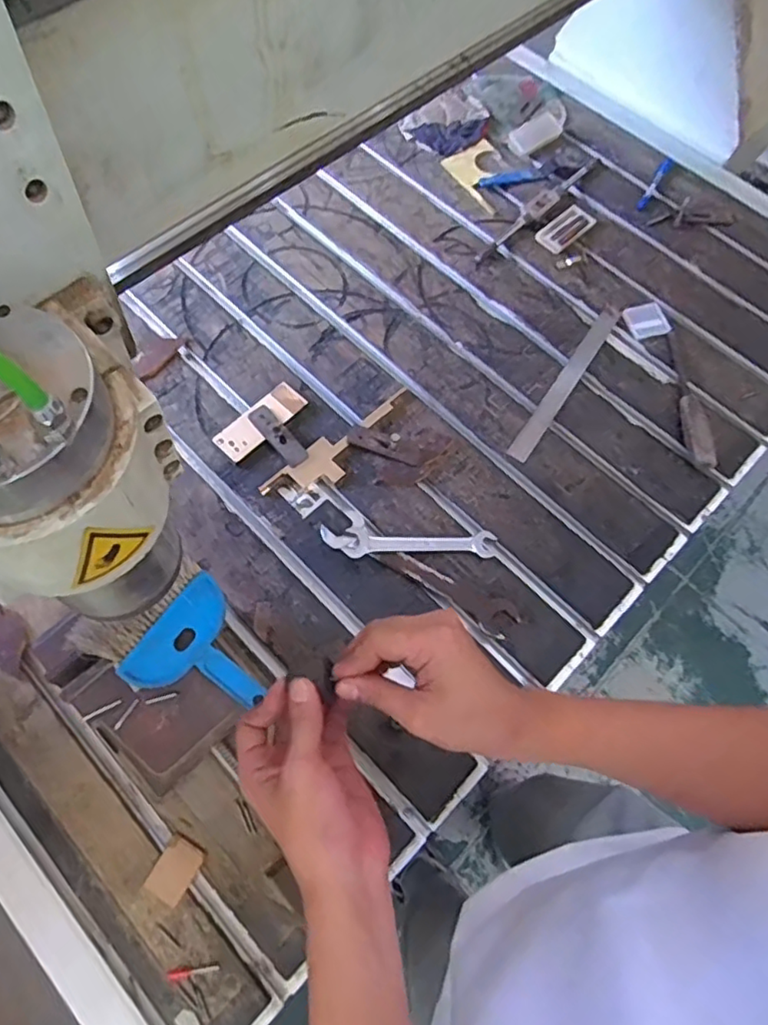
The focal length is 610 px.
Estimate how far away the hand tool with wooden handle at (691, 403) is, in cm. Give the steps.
Opposite edges: (674, 330), (703, 469)
Physical size parallel to the image plane ≈ 19.9 cm
Apparent size = √((703 - 674)² + (469 - 330)²) = 142 px
Depth = focal length × physical size / apparent size = 610 × 19.9 / 142 = 85.5 cm
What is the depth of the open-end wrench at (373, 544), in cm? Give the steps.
Opposite edges: (321, 538), (496, 538)
Physical size parallel to the image plane ≈ 21.9 cm
Apparent size = 496 - 321 = 175 px
Depth = focal length × physical size / apparent size = 610 × 21.9 / 175 = 76.3 cm
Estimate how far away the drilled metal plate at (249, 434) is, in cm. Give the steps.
Opposite edges: (223, 453), (298, 392)
Physical size parallel to the image plane ≈ 12.9 cm
Apparent size = √((298 - 223)² + (453 - 392)²) = 97 px
Depth = focal length × physical size / apparent size = 610 × 12.9 / 97 = 81.1 cm
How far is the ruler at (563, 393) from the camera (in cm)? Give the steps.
Opposite edges: (615, 309), (514, 459)
Physical size parallel to the image plane ≈ 25.9 cm
Apparent size = √((615 - 514)² + (459 - 309)²) = 181 px
Depth = focal length × physical size / apparent size = 610 × 25.9 / 181 = 87.3 cm
